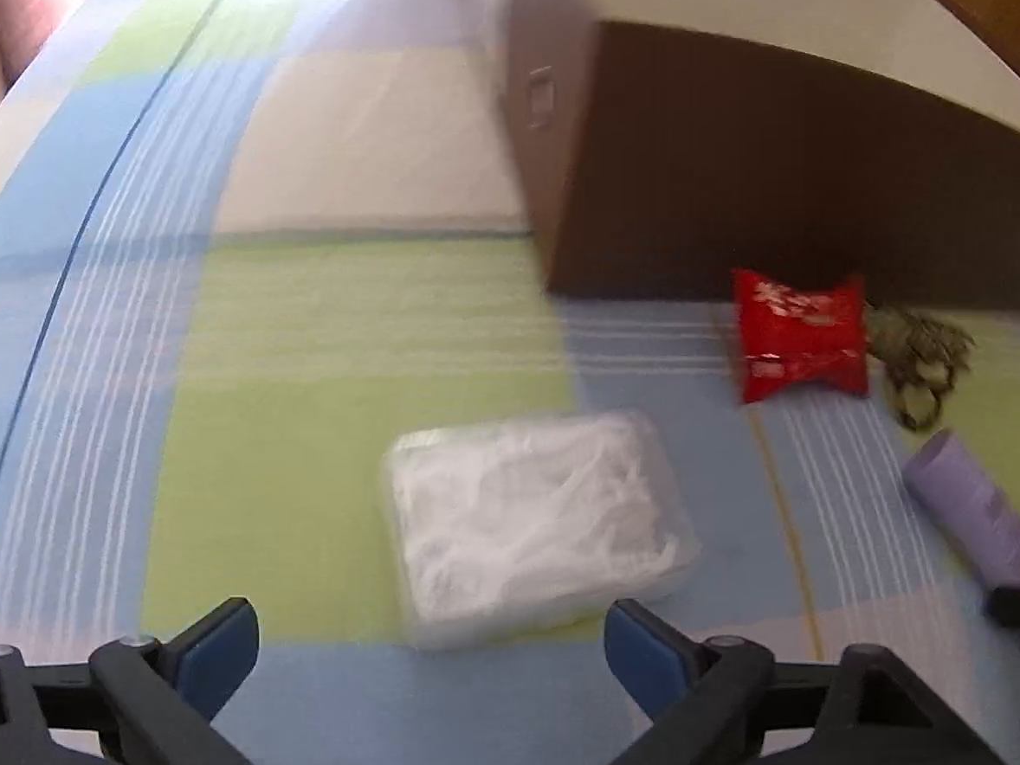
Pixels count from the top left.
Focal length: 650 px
If a printed copy of the photo were rotated by 180 degrees once, where would the red snack packet @ <799, 331> be, left or right? -> left
If you scanned the image starting at its right edge, which would you reach last, the red snack packet @ <799, 331> or the white plastic packet @ <536, 523>? -> the white plastic packet
If the robot grabbed at the view's centre and missed the tall brown box @ <790, 187>, which way should the next attempt move, left or right? -> right
